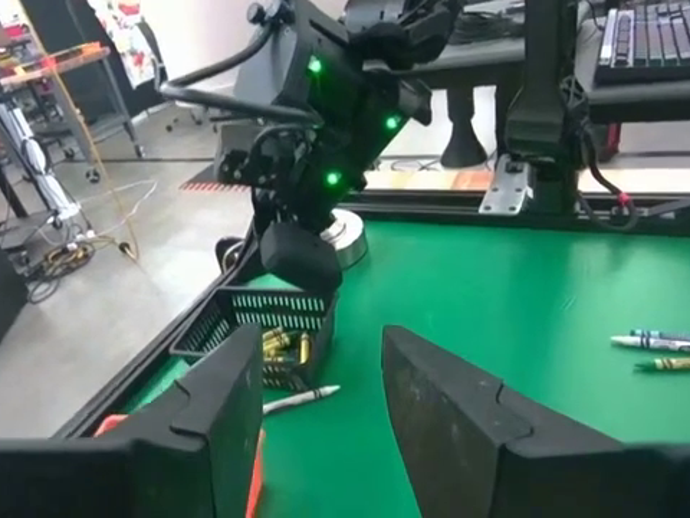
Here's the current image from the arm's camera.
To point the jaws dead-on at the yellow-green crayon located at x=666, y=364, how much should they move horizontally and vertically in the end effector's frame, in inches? Right by 12.0 inches and down by 6.0 inches.
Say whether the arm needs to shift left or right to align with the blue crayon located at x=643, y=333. Right.
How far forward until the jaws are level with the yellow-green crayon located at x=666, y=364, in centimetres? Around 23.3 centimetres.
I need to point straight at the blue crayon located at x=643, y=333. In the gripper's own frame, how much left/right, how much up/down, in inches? Right by 12.2 inches and down by 5.6 inches.
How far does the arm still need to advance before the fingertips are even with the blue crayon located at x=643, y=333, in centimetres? Around 26.7 centimetres.
